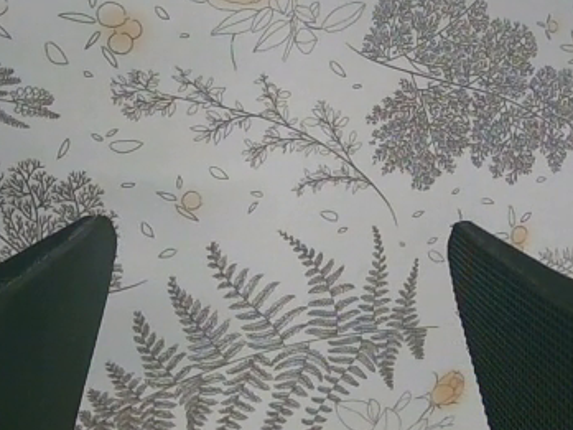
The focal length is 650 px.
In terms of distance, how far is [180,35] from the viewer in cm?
22.3

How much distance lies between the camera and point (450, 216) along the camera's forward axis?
0.291 m

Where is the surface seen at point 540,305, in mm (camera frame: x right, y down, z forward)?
(37, 13, 97)

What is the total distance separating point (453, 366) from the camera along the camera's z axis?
314mm

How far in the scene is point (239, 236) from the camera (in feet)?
0.826

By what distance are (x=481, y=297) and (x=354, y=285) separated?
15.4cm

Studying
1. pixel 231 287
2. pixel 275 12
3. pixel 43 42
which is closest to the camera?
pixel 43 42

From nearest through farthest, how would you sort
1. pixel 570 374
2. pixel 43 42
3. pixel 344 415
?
pixel 570 374 → pixel 43 42 → pixel 344 415

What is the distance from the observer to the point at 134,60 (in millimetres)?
219

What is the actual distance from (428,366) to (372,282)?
0.056m

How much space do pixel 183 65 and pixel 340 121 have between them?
0.222 feet

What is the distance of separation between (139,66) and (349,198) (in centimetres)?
10.1

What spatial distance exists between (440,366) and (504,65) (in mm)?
142

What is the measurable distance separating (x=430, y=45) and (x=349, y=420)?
168 mm

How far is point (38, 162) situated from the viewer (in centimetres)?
21.5

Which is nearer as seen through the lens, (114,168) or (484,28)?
(114,168)

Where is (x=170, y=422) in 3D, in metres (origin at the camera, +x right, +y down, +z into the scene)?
(-0.045, 0.080, 0.260)

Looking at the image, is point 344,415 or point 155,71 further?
point 344,415

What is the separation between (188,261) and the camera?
0.246 metres

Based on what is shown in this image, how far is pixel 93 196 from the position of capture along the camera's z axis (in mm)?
225

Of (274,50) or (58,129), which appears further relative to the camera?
(274,50)

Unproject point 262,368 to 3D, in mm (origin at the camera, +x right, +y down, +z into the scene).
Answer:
(-10, 62, 271)

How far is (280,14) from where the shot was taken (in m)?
0.236
